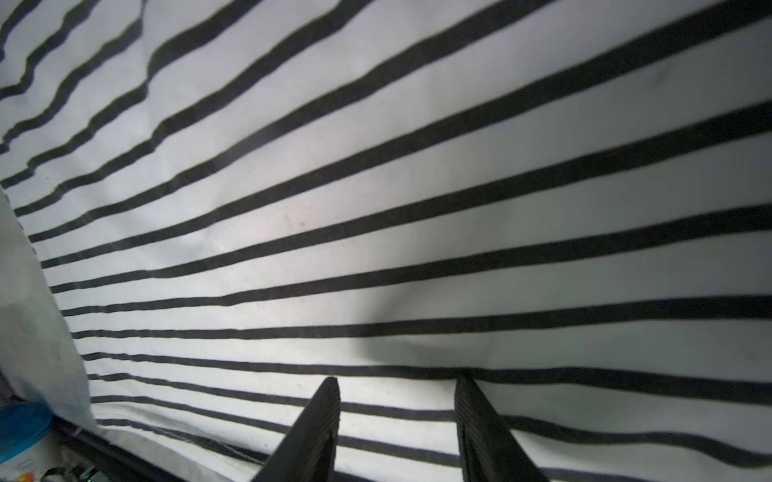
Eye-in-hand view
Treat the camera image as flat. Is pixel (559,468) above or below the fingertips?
In the camera image, pixel (559,468) is below the fingertips.

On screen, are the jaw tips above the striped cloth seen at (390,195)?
No.

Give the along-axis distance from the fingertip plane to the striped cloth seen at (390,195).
1.8 centimeters more.

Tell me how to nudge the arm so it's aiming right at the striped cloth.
0.0 centimeters left and 6.1 centimeters up, then it's aligned.

